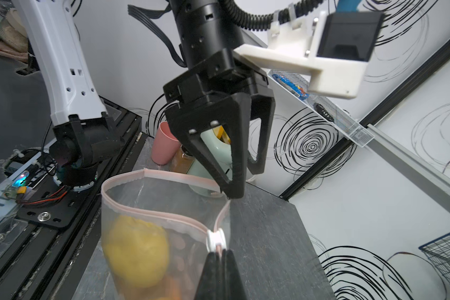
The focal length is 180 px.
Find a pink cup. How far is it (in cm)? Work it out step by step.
Location: (166, 144)
Edges: (154, 139), (178, 149)
Apparent span = √((178 − 154)² + (149 − 139)²) = 26 px
Physical span ≈ 6.8 cm
Distance from the camera = focal length × physical span ÷ apparent span = 180 × 6.8 ÷ 26 = 47.1 cm
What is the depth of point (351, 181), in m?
0.68
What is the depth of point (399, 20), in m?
0.50
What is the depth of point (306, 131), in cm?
69.7
